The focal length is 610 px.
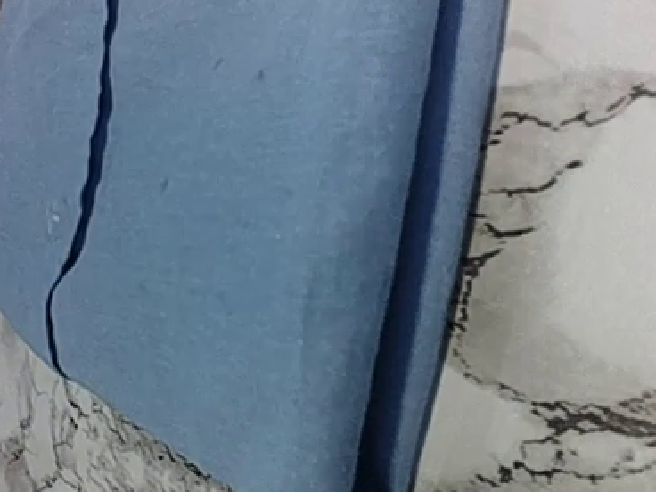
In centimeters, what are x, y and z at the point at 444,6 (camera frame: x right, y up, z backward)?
(2.1, 4.1, -10.0)

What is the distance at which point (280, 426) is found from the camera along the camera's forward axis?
10.7 centimetres

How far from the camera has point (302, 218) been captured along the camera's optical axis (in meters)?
0.107

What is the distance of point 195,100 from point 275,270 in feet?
0.172

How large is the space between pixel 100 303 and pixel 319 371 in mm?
95

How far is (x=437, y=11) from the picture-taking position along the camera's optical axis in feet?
0.321

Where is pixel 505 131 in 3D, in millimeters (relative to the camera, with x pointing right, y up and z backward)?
(30, 19, -101)

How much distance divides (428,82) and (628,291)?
0.047 m

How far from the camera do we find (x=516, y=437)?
93 mm

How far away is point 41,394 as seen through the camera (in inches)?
8.85

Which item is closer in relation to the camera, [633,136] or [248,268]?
[633,136]

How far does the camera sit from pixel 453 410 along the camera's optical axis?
0.335 feet

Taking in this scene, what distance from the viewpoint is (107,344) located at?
0.164 metres

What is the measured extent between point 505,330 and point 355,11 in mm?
59

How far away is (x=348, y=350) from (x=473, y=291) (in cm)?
2.4

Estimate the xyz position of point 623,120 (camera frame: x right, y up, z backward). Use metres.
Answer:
(0.046, 0.020, -0.087)

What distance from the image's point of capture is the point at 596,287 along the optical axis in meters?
0.087

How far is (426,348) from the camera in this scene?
0.103 meters

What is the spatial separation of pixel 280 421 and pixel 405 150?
0.171ft

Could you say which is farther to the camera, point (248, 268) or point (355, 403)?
point (248, 268)

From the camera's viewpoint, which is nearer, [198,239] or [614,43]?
[614,43]
